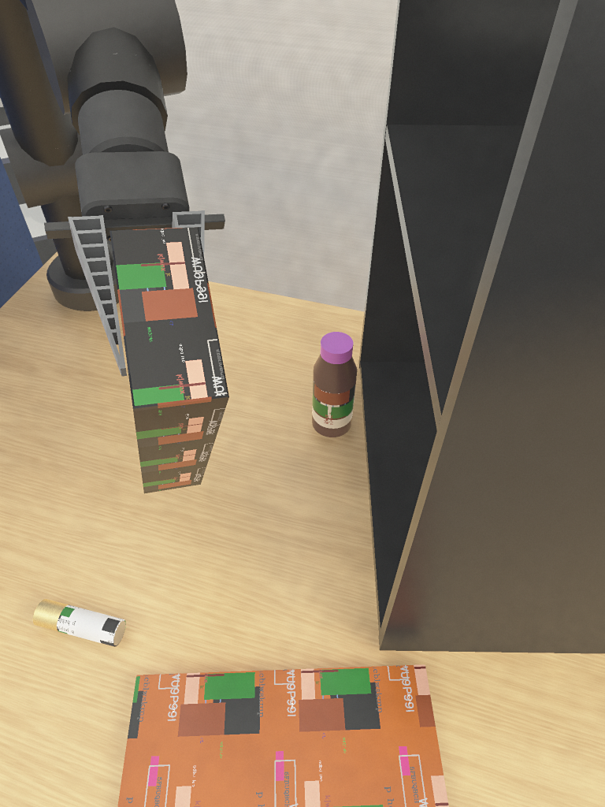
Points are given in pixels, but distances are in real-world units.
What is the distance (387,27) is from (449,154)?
480 millimetres

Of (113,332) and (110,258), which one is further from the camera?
(110,258)

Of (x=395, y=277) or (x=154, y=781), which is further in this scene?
(x=395, y=277)

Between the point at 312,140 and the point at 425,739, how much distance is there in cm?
84.2

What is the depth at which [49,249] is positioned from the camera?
2.17m

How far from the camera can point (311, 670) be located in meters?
0.44

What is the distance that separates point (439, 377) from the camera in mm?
282

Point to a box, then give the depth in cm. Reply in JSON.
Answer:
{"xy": [170, 352], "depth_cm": 24.4}

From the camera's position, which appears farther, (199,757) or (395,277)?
(395,277)

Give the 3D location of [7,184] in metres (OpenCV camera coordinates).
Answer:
(-0.390, -0.290, 0.769)

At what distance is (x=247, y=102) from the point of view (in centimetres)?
91.9

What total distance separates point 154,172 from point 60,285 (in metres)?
0.41

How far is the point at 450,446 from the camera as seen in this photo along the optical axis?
0.26 meters

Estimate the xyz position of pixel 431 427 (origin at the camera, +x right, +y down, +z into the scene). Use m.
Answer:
(0.133, 0.025, 0.603)

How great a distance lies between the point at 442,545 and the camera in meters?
0.33

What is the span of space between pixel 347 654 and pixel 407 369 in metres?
0.32

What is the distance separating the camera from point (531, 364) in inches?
8.76

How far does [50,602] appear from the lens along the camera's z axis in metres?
0.47
